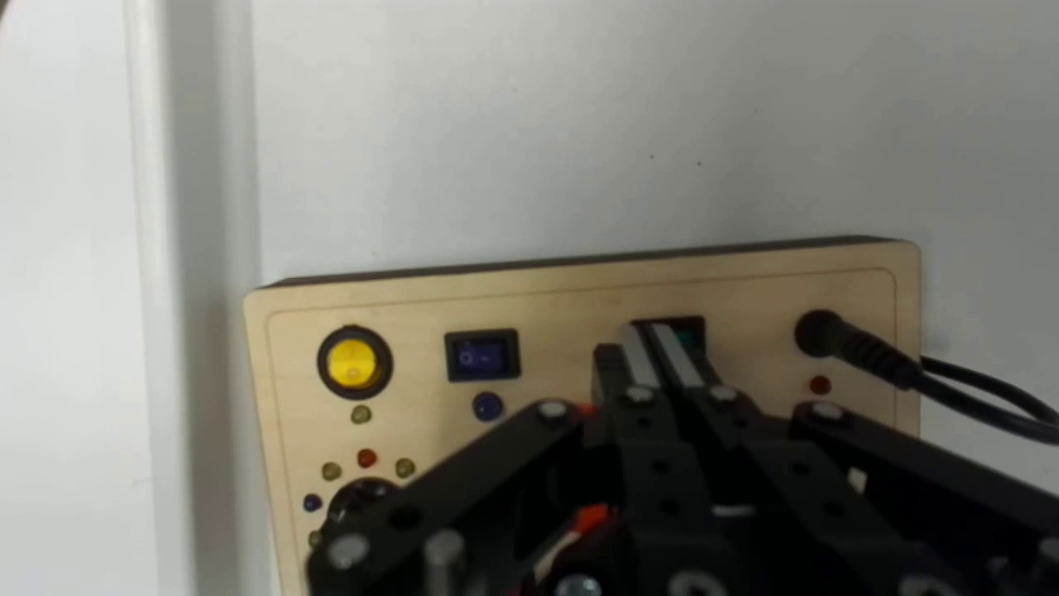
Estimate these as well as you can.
> Using depth, how far is the dark-framed green switch seen at (687, 337) from the yellow round button seen at (352, 365)?
A) 10 centimeters B) 6 centimeters
A
> how long is the thing, the blue rocker switch seen at (482, 358)
(in cm) Round it.
2 centimeters
